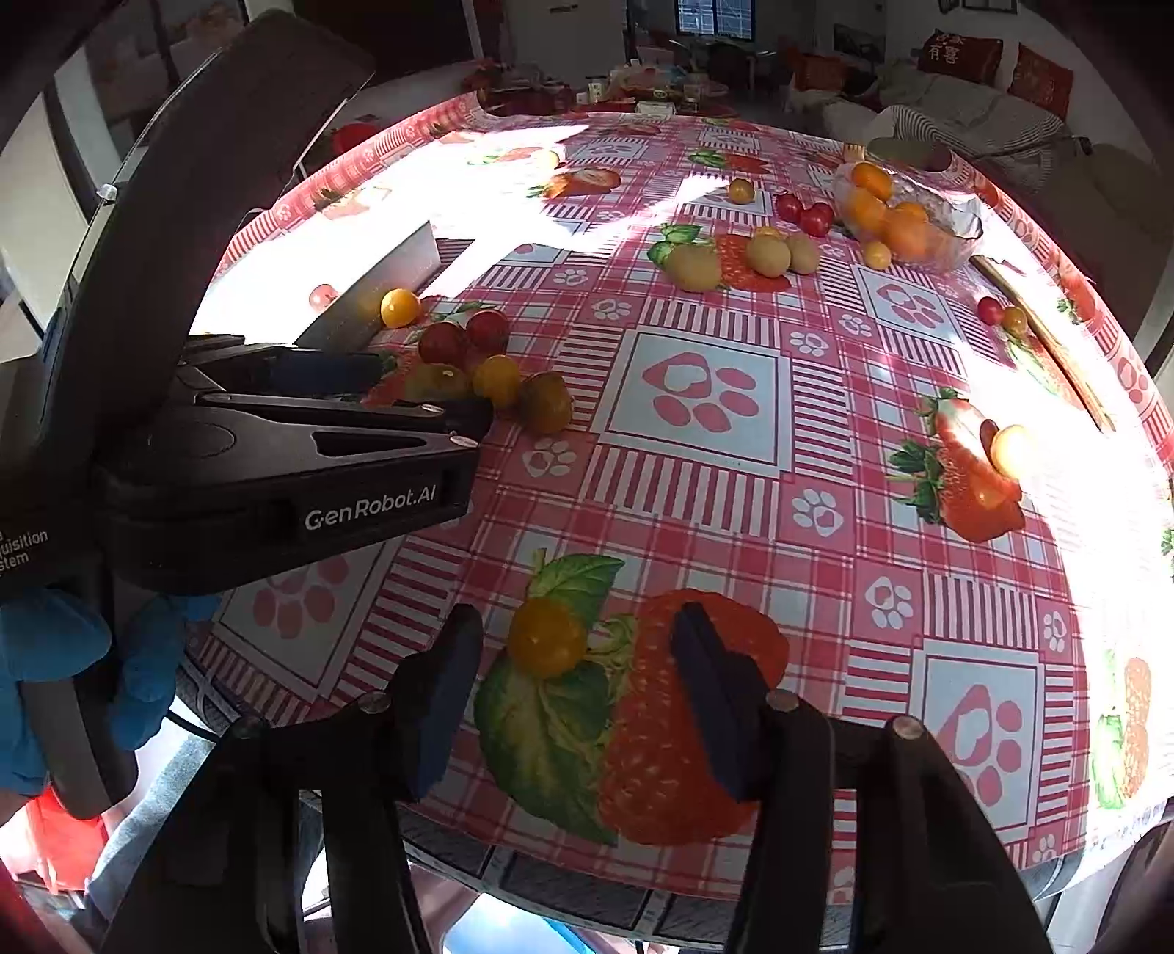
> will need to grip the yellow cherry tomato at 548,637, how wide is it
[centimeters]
2.1 cm
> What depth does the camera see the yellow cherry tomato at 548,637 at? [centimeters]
11.0 cm
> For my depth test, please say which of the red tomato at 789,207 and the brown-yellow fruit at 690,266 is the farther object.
the red tomato
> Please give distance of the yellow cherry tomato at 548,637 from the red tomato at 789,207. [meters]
0.321 m
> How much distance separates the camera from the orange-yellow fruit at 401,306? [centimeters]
20.4 cm
